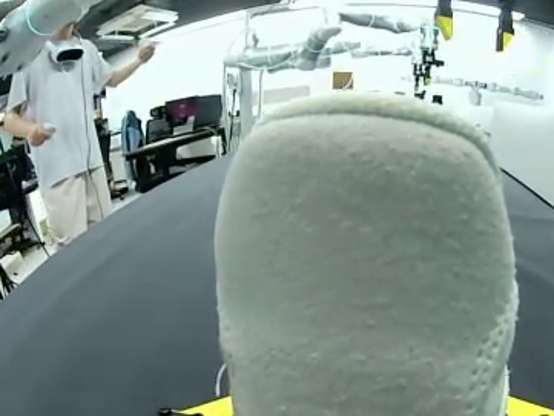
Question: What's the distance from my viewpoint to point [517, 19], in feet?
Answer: About 10.3 feet

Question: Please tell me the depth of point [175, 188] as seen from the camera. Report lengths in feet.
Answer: About 1.9 feet

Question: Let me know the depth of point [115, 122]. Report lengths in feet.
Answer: About 16.6 feet

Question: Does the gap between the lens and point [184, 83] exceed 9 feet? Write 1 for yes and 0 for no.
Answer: 1

